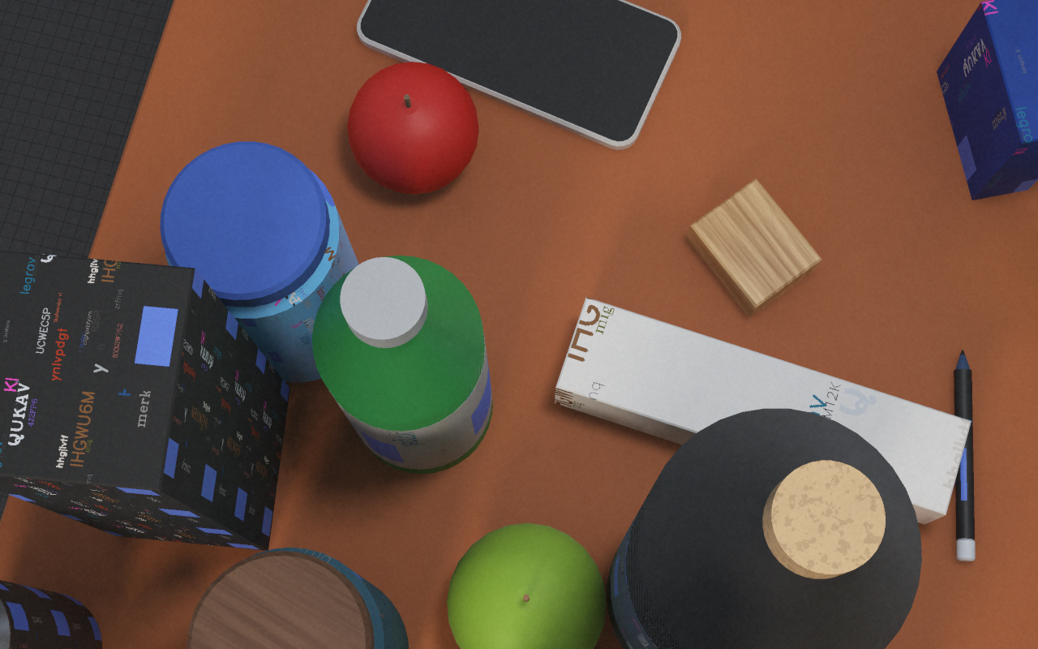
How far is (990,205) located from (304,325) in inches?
13.63

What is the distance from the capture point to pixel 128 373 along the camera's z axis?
0.511 metres

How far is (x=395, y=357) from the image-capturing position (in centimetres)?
55.1

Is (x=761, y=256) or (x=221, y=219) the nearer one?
(x=221, y=219)

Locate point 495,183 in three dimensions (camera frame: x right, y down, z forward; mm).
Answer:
(-12, -70, 748)

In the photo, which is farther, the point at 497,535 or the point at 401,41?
the point at 401,41

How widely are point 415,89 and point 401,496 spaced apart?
190 mm

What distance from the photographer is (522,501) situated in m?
0.710

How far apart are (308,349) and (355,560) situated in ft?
0.357

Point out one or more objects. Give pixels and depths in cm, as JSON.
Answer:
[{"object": "box", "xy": [995, 96], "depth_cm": 68.8}]

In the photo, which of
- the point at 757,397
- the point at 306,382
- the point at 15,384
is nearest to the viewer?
the point at 15,384

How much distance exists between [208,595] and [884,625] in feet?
0.814

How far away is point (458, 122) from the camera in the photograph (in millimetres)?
704

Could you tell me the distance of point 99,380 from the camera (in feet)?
1.675

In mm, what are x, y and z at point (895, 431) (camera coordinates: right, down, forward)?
(169, 48, 677)

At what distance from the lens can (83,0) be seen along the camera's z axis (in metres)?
1.542

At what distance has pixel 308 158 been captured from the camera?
75.2cm

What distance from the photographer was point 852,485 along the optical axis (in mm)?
399
